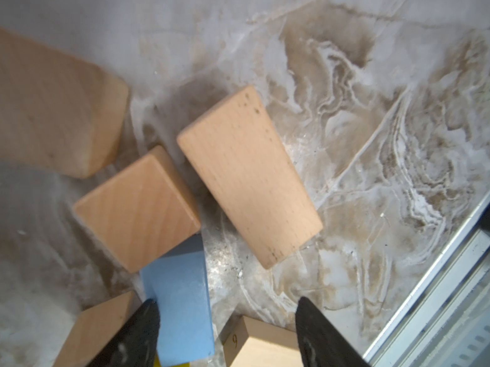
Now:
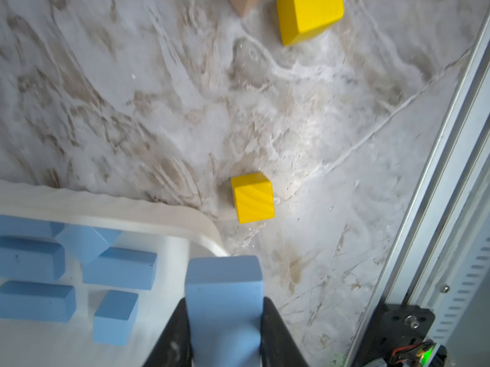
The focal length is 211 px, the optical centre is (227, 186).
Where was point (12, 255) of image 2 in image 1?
out of view
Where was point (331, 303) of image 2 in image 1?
out of view
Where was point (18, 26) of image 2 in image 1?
out of view
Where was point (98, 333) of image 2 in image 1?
out of view
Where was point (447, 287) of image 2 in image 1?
out of view
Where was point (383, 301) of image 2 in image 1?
out of view
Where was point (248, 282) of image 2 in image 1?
moved
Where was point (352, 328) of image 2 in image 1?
out of view
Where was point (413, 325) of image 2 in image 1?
out of view
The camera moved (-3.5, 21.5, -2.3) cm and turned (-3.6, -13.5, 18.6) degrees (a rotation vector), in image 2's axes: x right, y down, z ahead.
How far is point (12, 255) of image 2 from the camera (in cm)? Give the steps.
In image 1: out of view, so can't triangulate
Depth ≈ 17.6 cm
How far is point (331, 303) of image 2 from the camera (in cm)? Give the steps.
In image 1: out of view, so can't triangulate
Depth ≈ 24.2 cm
